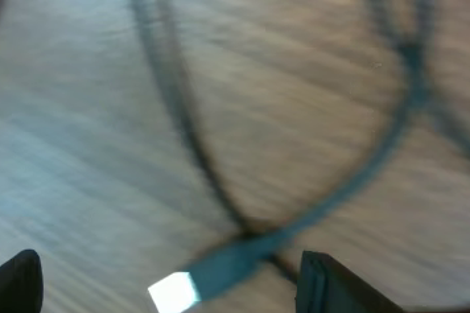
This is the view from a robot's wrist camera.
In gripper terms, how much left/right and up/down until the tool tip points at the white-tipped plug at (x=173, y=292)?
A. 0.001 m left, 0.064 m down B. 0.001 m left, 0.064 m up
A. 0.001 m left, 0.064 m down
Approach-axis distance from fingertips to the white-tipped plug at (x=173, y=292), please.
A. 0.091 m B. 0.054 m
B. 0.054 m
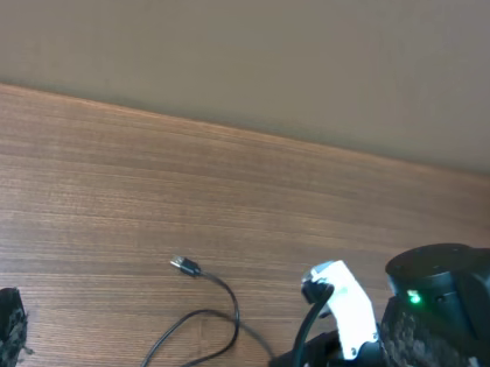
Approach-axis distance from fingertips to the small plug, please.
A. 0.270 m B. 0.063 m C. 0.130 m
A. 0.270 m
